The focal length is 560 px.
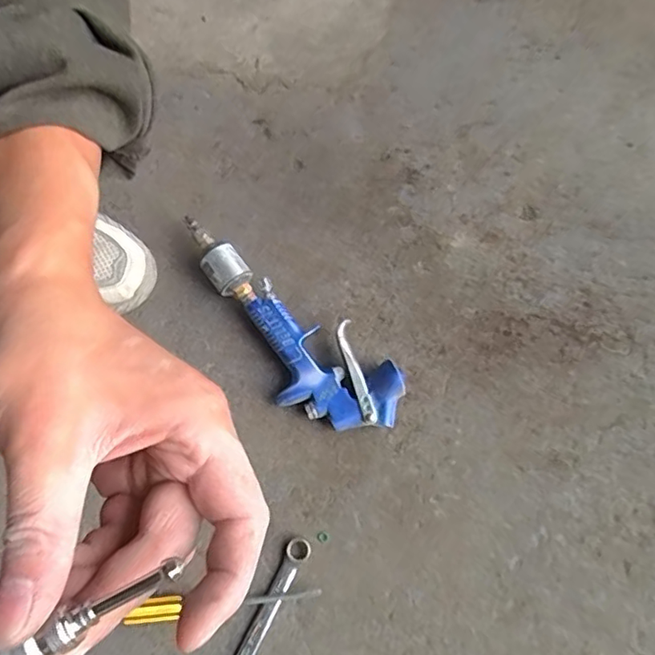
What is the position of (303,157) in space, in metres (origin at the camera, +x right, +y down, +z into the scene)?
(-0.028, -0.190, 0.629)

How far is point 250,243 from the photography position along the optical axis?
0.590 metres

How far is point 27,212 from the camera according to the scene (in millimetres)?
212

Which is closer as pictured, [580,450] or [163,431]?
[163,431]

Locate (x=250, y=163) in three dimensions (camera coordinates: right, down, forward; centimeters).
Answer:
(-8.7, -18.2, 62.1)

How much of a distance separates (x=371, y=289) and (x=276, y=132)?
0.214 meters

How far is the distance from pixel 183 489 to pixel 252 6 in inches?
26.92

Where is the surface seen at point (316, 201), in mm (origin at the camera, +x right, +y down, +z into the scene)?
(-13, -137, 612)

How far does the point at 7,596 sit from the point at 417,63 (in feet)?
2.272

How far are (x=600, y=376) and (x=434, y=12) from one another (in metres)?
0.478

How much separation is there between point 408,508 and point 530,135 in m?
0.439

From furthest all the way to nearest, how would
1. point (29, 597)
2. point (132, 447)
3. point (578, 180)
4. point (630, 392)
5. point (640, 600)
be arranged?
1. point (578, 180)
2. point (630, 392)
3. point (640, 600)
4. point (132, 447)
5. point (29, 597)

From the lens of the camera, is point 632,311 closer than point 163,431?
No

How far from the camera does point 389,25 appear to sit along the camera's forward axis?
0.693 m

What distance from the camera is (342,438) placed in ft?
1.749

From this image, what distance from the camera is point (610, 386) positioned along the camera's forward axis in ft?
1.867

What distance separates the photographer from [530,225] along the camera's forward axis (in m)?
0.624

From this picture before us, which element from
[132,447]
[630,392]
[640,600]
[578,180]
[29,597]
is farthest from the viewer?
[578,180]

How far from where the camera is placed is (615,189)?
2.103 ft

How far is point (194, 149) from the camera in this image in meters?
0.622

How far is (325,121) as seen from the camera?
0.642m

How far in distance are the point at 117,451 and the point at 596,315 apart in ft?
1.768

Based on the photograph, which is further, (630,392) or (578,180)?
(578,180)
